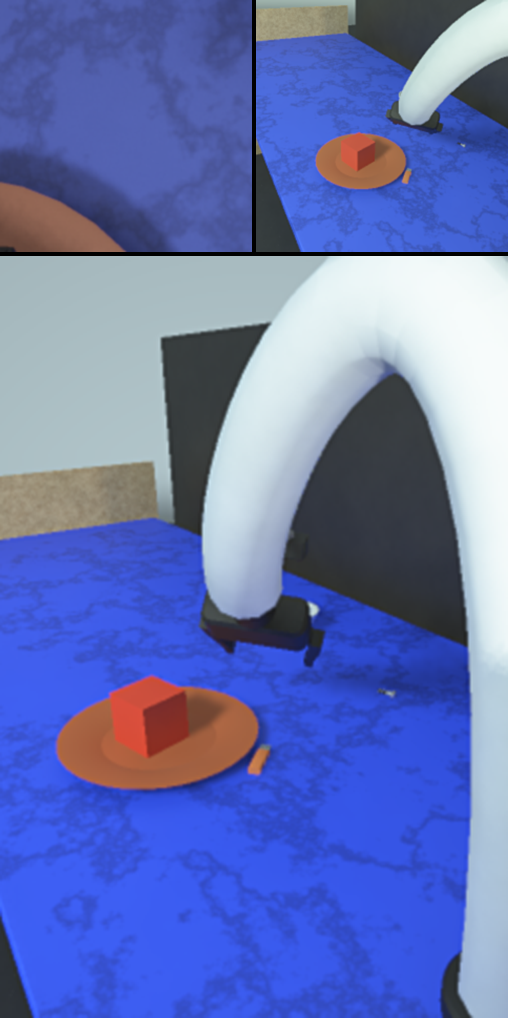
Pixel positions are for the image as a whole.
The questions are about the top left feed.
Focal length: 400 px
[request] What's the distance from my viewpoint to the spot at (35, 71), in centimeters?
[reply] 24.1
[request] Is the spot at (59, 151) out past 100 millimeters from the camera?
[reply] Yes
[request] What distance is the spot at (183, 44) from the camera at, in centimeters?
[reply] 22.2
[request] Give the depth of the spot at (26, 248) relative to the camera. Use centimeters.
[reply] 20.9
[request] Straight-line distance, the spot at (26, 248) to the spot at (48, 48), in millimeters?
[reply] 110
